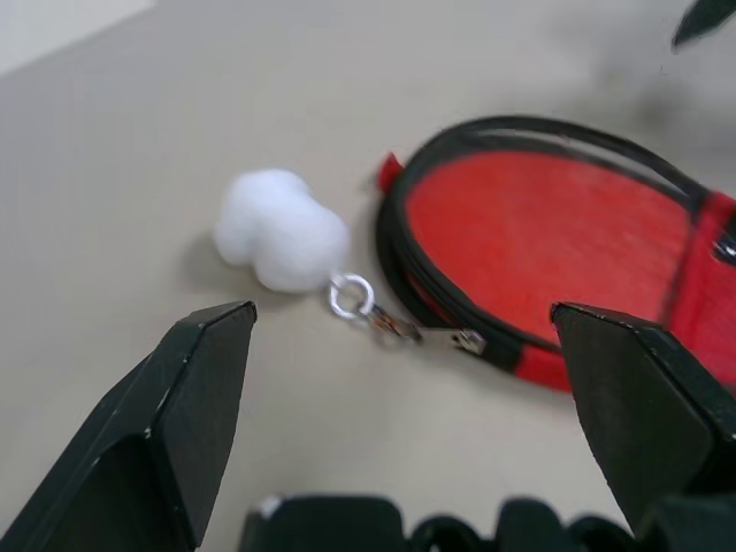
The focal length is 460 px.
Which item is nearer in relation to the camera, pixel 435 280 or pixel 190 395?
pixel 190 395

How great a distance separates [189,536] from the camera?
6.6cm

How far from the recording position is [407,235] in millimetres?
225

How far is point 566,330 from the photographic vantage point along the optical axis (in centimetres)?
10.1

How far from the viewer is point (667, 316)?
212 millimetres

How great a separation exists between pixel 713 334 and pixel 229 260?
0.746 feet

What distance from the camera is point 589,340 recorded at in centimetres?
8.9

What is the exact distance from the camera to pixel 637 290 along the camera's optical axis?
22.3cm

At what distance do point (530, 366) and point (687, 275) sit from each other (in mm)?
111

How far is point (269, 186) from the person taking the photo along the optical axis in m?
0.208

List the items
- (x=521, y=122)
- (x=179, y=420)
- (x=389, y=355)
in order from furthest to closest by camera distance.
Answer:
(x=521, y=122)
(x=389, y=355)
(x=179, y=420)

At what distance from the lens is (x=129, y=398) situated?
63 mm

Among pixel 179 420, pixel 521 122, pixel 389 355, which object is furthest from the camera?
pixel 521 122

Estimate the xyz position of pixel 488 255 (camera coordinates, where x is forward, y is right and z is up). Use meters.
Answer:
(0.230, 0.061, 0.012)

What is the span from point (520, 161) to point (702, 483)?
0.241 m

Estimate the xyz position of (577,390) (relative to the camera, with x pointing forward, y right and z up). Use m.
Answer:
(0.094, 0.044, -0.023)

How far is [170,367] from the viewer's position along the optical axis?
0.067 meters

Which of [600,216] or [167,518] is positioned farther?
[600,216]

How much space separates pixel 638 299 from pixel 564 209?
6.4 cm

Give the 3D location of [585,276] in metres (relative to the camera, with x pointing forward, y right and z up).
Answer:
(0.227, 0.110, 0.001)

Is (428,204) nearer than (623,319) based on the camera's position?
No

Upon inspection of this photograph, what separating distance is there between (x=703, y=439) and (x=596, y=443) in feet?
0.089
